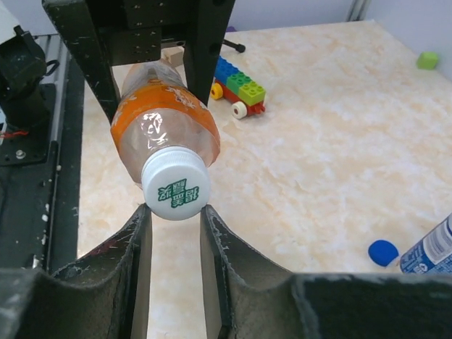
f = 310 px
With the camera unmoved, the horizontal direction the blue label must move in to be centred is left.
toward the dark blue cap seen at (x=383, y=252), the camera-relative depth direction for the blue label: farther
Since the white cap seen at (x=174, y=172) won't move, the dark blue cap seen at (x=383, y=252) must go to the left in the image to meet it.
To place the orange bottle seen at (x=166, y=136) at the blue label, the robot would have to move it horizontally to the right in the image.
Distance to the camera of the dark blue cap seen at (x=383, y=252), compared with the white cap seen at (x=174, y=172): farther.
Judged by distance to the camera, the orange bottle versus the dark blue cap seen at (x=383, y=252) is closer.
